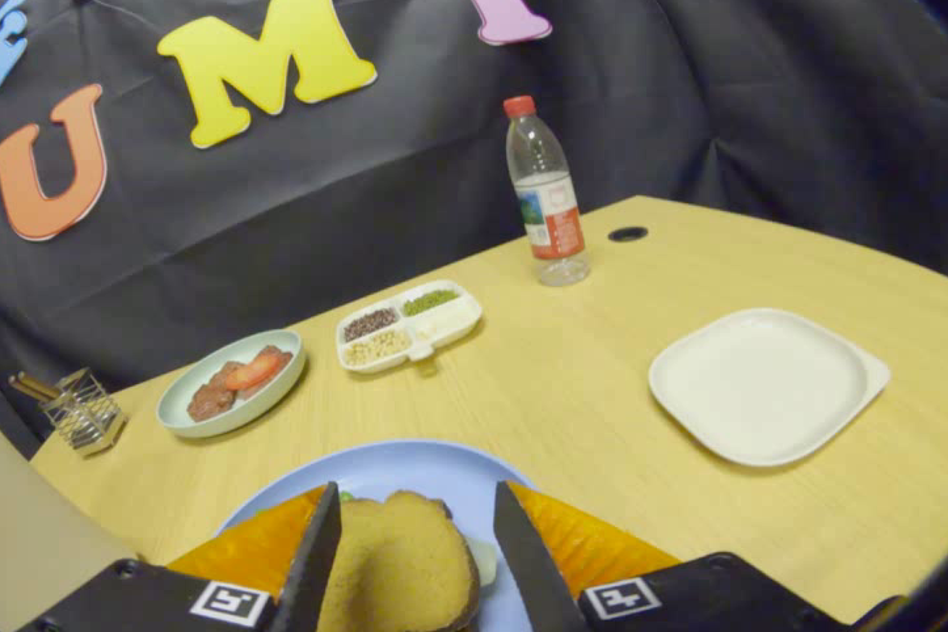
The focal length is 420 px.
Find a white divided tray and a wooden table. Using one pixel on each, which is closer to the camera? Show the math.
White divided tray: at (468, 320), depth ≈ 44.4 cm
Wooden table: at (573, 388), depth ≈ 29.7 cm
Depths: 29.7 < 44.4
Closer to the camera: wooden table
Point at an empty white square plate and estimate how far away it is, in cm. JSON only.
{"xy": [767, 386], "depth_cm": 19.7}
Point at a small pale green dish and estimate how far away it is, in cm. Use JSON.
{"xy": [175, 401], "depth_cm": 44.8}
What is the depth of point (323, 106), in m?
0.66
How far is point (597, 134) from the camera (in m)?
0.76
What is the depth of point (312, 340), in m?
0.57
